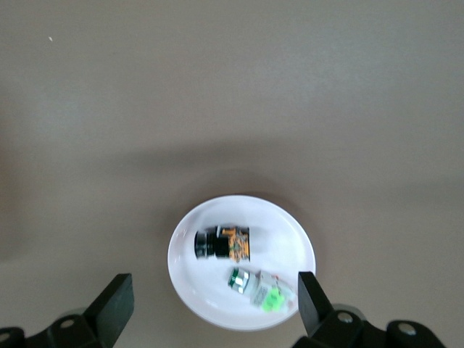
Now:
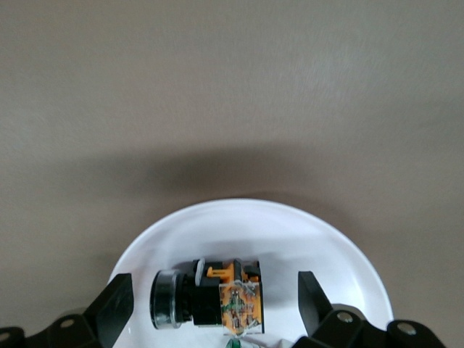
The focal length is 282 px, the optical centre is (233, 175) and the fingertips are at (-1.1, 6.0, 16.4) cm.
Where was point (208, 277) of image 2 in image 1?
[223, 234]
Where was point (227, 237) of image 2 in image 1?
[232, 214]
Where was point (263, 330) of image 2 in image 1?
[249, 260]
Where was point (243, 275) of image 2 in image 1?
[240, 233]
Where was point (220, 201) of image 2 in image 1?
[229, 196]
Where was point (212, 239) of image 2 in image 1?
[224, 215]
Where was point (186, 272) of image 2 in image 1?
[211, 231]
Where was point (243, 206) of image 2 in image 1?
[241, 198]
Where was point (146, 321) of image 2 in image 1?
[189, 258]
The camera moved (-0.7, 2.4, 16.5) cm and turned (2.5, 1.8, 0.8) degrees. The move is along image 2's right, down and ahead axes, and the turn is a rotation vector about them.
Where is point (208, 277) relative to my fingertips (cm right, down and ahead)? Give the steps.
Same point in image 1: (223, 234)
Lens distortion: small
Corrected for the turn = (223, 234) rotated by (-2.5, -1.8, -0.8) degrees = (215, 247)
Shift in y = 247 - 277 = -30 px
Pixels from centre = 247 - 175 = 72 px
Depth = (focal length * move down - pixels from centre * move ahead) / shift = (282 * 2.4 - 72 * 16.5) / (-30) = (676.8 - 1188) / (-30) = -511.2 / (-30) = 17.0 cm
Right of the camera = (x - centre x) * depth / focal length = (208 - 233) * 17.0 / 282 = -1.5 cm
Down from the camera = (y - centre y) * depth / focal length = (277 - 175) * 17.0 / 282 = 6.1 cm
From the fingertips = (right, down, depth) - fingertips = (-1.5, 6.1, 17.0) - (-1.1, 6.0, 16.4) = (-0.4, 0.1, 0.6) cm
Would the fingertips close on that exact spot? maybe
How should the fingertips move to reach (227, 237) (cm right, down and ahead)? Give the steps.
Same point in image 1: (232, 214)
Lens distortion: small
Corrected for the turn = (232, 214) rotated by (-2.5, -1.8, -0.8) degrees = (224, 227)
Shift in y = 227 - 237 = -10 px
Pixels from centre = 227 - 175 = 52 px
Depth = (focal length * move down - pixels from centre * move ahead) / shift = (282 * 2.4 - 52 * 16.5) / (-10) = (676.8 - 858) / (-10) = -181.2 / (-10) = 18.1 cm
Right of the camera = (x - centre x) * depth / focal length = (227 - 233) * 18.1 / 282 = -0.4 cm
Down from the camera = (y - centre y) * depth / focal length = (237 - 175) * 18.1 / 282 = 4.0 cm
From the fingertips = (right, down, depth) - fingertips = (-0.4, 4.0, 18.1) - (-1.1, 6.0, 16.4) = (0.7, -2.0, 1.7) cm
Would the fingertips close on that exact spot? no
